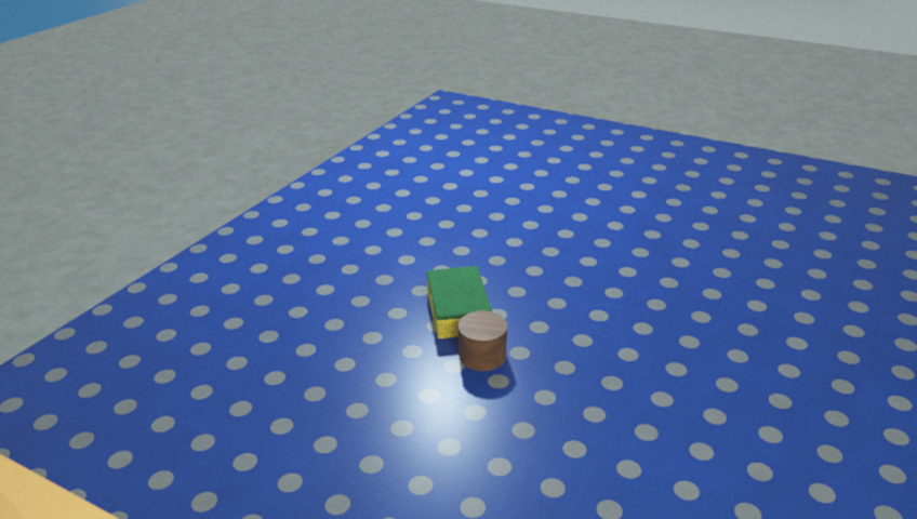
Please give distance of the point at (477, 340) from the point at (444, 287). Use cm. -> 11
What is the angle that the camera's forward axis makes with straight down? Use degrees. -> 58
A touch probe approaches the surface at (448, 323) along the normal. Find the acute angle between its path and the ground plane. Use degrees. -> 1
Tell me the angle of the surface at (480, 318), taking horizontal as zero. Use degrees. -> 0
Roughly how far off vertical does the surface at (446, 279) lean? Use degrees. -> 90
